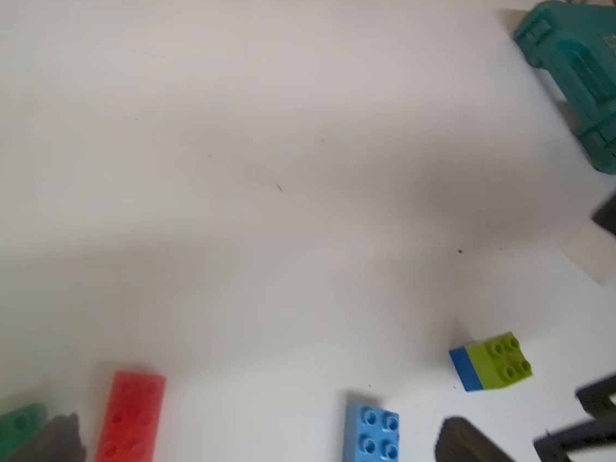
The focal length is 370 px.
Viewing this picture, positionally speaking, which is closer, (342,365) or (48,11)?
(342,365)

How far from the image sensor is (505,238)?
0.41 metres

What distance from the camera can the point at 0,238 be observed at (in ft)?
0.77

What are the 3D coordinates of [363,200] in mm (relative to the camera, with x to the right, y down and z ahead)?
(51, -27, 362)

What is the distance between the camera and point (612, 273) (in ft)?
0.61

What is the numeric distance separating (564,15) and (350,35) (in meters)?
0.31

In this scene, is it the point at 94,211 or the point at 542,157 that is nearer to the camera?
the point at 94,211

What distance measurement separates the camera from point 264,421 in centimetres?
25.2

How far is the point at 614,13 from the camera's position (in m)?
0.59

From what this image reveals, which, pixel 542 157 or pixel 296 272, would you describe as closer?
pixel 296 272

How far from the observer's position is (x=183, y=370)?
0.806 feet

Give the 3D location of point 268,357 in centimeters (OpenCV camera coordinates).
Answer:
(-3.1, 8.7, 27.0)

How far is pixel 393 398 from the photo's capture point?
29.3 centimetres

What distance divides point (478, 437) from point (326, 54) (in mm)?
420

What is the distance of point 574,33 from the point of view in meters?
0.53

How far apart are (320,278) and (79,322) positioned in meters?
0.18

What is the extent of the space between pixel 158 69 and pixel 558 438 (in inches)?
15.80

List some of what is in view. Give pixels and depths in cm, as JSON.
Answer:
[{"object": "red plate", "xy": [127, 436], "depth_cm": 20.3}]
